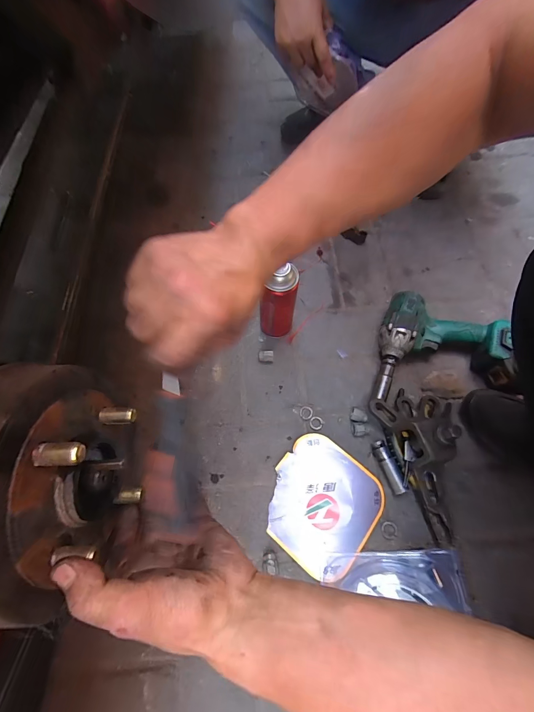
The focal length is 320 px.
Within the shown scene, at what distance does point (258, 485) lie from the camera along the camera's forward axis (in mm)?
499

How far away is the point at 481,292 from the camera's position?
0.626 metres

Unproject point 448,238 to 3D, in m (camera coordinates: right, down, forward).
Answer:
(0.384, -0.248, 0.684)

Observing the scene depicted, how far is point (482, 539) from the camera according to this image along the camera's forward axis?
457 mm

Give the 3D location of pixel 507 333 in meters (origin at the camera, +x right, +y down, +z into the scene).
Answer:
(0.383, -0.037, 0.516)

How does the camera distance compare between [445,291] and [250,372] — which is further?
[445,291]

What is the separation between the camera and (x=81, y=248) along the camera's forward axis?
603 millimetres

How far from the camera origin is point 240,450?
0.519 meters

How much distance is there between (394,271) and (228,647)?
0.643 metres

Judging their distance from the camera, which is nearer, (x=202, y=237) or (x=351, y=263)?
(x=202, y=237)

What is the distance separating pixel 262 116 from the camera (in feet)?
2.991

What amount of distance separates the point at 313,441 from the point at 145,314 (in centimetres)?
36.1

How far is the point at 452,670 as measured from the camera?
177mm

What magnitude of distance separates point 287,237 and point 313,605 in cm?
25.9

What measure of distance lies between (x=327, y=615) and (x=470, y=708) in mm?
79

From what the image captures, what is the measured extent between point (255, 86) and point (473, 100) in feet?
2.963

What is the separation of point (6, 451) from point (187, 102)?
0.805 metres

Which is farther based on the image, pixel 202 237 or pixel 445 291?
pixel 445 291

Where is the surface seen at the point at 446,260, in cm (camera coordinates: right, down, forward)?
(36.7, -19.6, 66.3)

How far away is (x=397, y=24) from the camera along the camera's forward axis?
0.547 meters

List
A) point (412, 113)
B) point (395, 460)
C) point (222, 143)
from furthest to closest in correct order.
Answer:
point (222, 143), point (395, 460), point (412, 113)

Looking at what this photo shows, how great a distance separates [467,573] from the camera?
1.488 ft

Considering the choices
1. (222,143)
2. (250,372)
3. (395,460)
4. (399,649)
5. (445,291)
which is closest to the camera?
(399,649)
